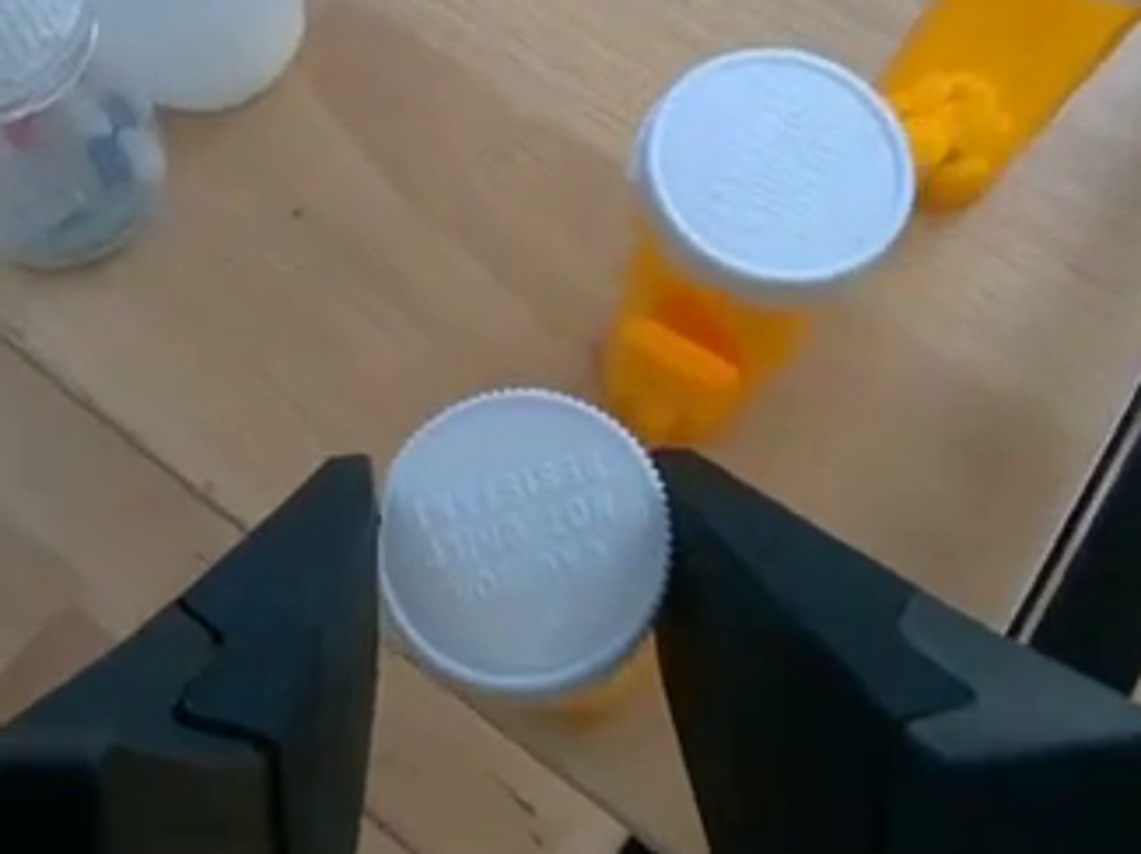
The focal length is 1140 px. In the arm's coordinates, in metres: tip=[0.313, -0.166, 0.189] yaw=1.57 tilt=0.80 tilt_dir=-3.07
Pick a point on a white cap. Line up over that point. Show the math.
White cap: at (523, 537)
Going straight down, the gripper lands at: (523, 497)
Gap right in the image: about 0.000 m
Gap up in the image: about -0.007 m
Image right, in the arm's axes = (cos(yaw), sin(yaw)) = (cos(1.57), sin(1.57)) = (0.001, 1.000)
Image up, in the arm's axes = (-sin(yaw), cos(yaw)) = (-1.000, 0.001)
Move = gap right * image right + gap up * image up = 0.000 * (0.001, 1.000) + (-0.007) * (-1.000, 0.001) = (0.007, 0.000) m
Target = tip + move = (0.313, -0.166) + (0.007, 0.000) = (0.320, -0.166) m
Length of the move = sqrt(0.007^2 + 0.000^2) = 0.007 m
Lined up already (within 0.02 m)? 0.007 < 0.02, so yes
